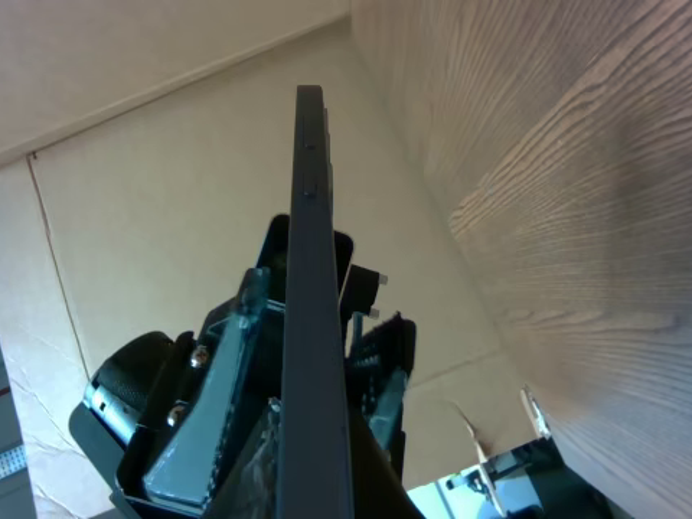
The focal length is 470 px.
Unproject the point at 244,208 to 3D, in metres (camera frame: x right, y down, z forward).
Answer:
(-0.176, -0.088, 0.801)

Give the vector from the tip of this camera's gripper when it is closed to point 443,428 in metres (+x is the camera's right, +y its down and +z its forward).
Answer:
(0.159, 0.238, 0.663)

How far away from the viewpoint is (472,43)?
419 mm

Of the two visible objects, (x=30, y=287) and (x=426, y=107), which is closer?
(x=426, y=107)

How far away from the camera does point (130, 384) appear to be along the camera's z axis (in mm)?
234

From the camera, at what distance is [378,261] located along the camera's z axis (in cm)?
79.2

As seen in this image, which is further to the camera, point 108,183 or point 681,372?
point 108,183

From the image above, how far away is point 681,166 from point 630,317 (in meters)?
0.155

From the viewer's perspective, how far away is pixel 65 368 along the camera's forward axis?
2.536 ft

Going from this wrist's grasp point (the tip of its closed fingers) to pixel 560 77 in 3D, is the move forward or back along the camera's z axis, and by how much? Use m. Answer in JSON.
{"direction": "forward", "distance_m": 0.224}

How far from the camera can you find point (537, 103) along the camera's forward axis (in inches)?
14.22

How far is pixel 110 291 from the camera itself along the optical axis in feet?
2.590

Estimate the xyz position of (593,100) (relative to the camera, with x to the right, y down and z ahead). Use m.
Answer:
(0.155, -0.100, 0.297)

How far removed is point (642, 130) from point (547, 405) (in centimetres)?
51.4

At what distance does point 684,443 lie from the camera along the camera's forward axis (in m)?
0.374

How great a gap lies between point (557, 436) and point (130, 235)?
761mm

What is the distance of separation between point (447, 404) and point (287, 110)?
569 mm

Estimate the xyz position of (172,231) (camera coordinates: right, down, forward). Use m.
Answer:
(-0.302, -0.049, 0.800)

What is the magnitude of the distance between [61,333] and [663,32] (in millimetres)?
882

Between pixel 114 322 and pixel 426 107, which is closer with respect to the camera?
pixel 426 107

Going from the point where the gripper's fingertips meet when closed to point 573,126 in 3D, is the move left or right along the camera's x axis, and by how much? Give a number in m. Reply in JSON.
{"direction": "right", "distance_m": 0.162}

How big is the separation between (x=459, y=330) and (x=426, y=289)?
0.283 feet

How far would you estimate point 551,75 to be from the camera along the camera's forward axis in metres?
0.329

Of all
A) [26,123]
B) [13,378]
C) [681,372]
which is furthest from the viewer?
[13,378]

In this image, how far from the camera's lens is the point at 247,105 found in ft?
2.706

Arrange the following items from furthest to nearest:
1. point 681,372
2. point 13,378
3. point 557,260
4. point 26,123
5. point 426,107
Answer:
1. point 13,378
2. point 26,123
3. point 426,107
4. point 557,260
5. point 681,372

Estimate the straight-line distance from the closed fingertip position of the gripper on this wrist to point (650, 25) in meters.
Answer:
0.255
